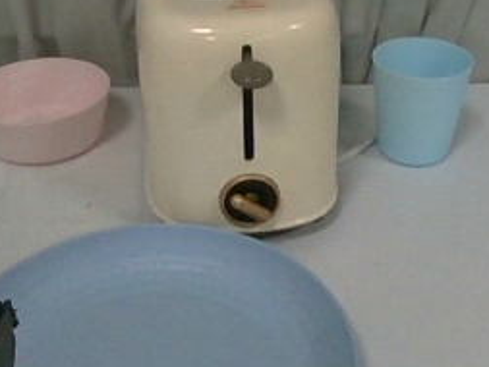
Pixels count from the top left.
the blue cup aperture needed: 6.7cm
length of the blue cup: 10.5cm
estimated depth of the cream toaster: 45.4cm
